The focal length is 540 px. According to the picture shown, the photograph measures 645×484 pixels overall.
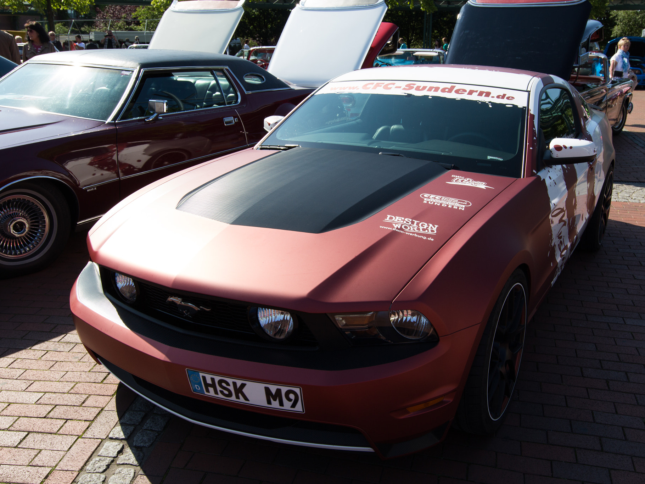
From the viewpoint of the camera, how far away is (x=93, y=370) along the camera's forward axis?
3050 millimetres

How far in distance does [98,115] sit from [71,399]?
2.78m

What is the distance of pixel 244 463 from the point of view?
7.67 feet

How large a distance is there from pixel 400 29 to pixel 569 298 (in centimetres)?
4426

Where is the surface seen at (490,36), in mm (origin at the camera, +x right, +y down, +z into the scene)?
(2150, -2628, 6812)

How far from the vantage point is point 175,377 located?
2.02m

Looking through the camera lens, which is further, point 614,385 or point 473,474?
point 614,385

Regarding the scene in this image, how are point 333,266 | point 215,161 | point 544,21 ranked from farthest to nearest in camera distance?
point 544,21, point 215,161, point 333,266

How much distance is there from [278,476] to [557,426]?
1.36 metres

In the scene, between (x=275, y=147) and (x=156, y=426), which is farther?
(x=275, y=147)

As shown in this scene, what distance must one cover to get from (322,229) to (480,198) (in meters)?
0.82

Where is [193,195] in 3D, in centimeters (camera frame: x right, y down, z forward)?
(-64, -23, 269)

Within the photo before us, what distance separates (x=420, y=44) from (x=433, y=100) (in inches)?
1732

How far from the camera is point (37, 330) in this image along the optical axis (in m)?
3.48

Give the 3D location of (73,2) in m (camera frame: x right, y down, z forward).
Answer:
(-12.84, -12.36, 27.85)

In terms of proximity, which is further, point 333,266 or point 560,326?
point 560,326

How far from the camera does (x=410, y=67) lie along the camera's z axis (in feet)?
12.1

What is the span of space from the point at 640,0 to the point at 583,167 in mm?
42659

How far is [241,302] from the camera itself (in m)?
1.93

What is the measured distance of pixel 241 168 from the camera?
3.01 metres

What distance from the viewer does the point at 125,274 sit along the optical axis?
2187mm

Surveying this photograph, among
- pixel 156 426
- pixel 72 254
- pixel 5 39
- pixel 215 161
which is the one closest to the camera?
pixel 156 426

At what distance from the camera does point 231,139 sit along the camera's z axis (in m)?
5.62
